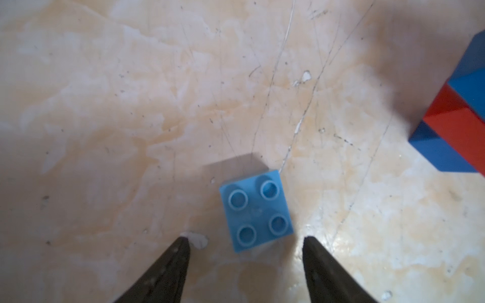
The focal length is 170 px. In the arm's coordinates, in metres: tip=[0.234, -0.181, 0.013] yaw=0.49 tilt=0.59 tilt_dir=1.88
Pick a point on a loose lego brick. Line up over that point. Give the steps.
Loose lego brick: pixel (256, 211)
Spot straight below the gripper: (245, 246)
Gap right in the picture ≈ 0.003 m
Gap up in the picture ≈ 0.021 m
Picture right, in the arm's axes = (cos(yaw), sin(yaw)) = (cos(0.49), sin(0.49)) = (0.882, 0.471)
Picture up, in the arm's axes = (-sin(yaw), cos(yaw)) = (-0.471, 0.882)
Move = gap right × picture right + gap up × picture up = 0.003 × (0.882, 0.471) + 0.021 × (-0.471, 0.882) = (-0.007, 0.020) m
New position = tip + move = (0.234, -0.181) + (-0.007, 0.020) = (0.227, -0.161) m
Distance to move = √((-0.007)² + 0.020²) = 0.021 m
Lined up before the move (within 0.02 m)? 0.021 ≥ 0.02, so no
